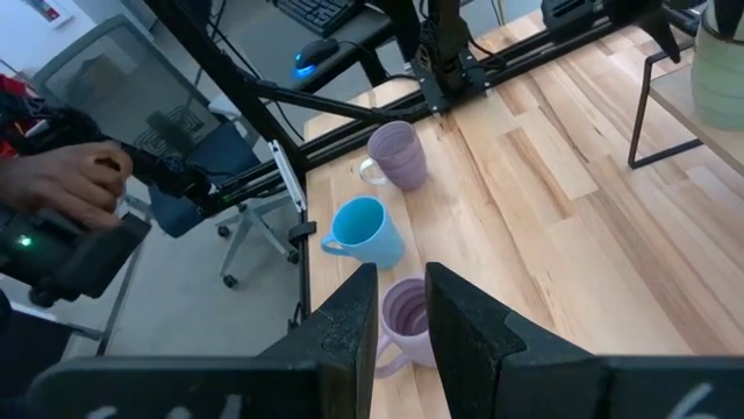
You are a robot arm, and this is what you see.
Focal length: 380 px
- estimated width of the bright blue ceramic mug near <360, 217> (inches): 4
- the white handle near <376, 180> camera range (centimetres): 68
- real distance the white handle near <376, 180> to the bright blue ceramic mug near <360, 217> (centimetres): 11
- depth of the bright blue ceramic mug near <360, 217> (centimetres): 59
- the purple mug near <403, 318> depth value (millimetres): 488
